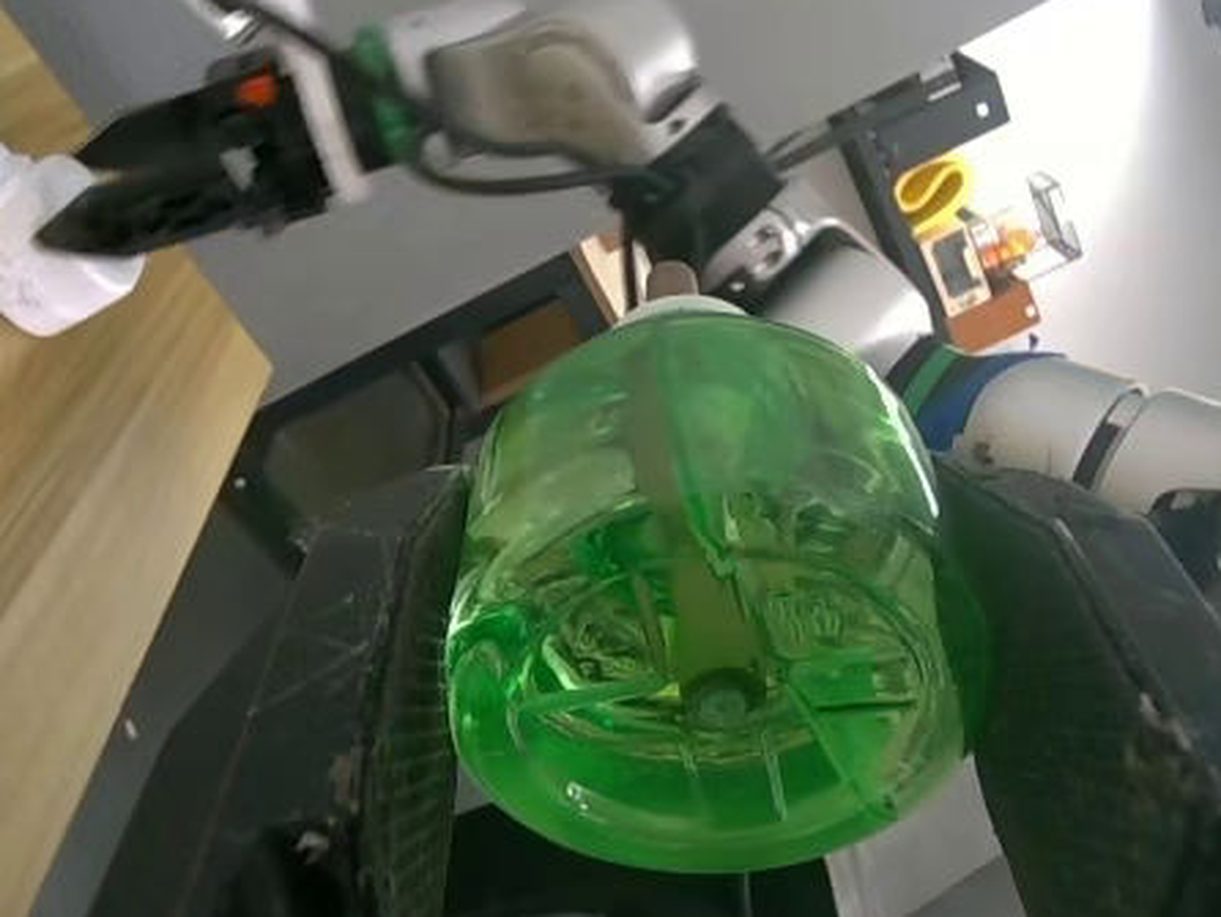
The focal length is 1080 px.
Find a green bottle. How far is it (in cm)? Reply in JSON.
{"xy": [718, 658], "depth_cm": 8.6}
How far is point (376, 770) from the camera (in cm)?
6.1
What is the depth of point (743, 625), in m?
0.084
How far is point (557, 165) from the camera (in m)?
0.400
